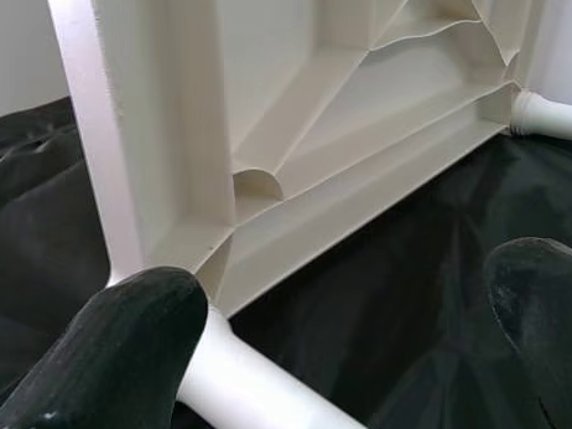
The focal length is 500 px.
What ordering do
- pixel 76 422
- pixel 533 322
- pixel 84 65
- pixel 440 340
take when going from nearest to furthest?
pixel 76 422, pixel 533 322, pixel 84 65, pixel 440 340

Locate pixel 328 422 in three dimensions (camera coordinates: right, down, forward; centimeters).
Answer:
(1.7, 8.4, 20.1)

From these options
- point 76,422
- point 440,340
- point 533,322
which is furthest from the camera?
point 440,340

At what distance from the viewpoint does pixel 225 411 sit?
217 mm

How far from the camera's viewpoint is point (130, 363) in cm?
6.9

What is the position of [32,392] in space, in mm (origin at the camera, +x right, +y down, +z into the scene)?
(-31, 22, 62)

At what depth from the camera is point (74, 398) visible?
0.199 feet

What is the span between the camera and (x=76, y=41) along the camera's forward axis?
0.19 m

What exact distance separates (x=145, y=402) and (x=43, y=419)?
1.7 cm

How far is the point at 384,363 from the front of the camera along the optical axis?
28.1cm

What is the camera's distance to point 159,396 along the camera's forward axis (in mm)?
78

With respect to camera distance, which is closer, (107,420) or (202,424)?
(107,420)

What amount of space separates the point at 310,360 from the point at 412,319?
7.7cm

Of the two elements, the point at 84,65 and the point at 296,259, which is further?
the point at 296,259

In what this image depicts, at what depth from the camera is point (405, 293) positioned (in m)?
0.34

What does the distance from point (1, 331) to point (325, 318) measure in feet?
0.67

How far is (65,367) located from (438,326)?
0.28 meters

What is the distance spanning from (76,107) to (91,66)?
0.02 metres

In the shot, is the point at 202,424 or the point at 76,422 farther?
the point at 202,424

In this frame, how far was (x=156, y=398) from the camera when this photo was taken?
7.6 centimetres

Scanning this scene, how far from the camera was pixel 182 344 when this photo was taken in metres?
0.09

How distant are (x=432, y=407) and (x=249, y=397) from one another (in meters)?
0.10

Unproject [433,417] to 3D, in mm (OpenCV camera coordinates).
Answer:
(75, 102, 247)
